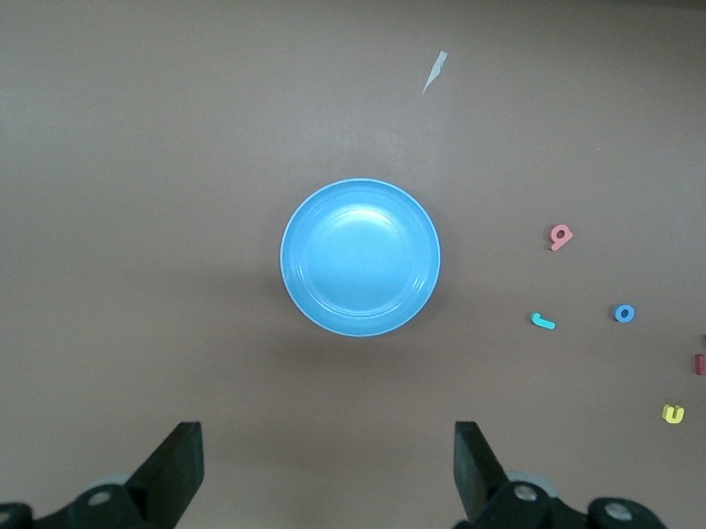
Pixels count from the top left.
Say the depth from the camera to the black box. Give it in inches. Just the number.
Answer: Not in view.
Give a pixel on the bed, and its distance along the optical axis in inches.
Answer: Not visible.
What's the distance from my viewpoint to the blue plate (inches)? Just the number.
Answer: 21.4
